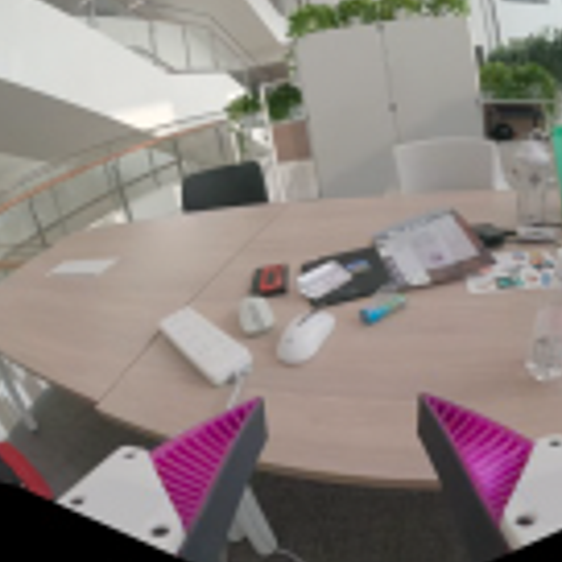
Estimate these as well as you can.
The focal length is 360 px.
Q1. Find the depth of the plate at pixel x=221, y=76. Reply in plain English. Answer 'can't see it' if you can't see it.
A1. can't see it

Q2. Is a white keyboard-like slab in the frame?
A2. Yes.

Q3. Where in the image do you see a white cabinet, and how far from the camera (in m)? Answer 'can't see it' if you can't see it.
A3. x=390, y=92, 2.66 meters

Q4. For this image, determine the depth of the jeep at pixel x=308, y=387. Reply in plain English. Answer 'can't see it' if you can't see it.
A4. can't see it

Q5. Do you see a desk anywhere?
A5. Yes.

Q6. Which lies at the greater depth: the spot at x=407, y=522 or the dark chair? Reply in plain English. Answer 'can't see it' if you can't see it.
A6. The dark chair is the farther one.

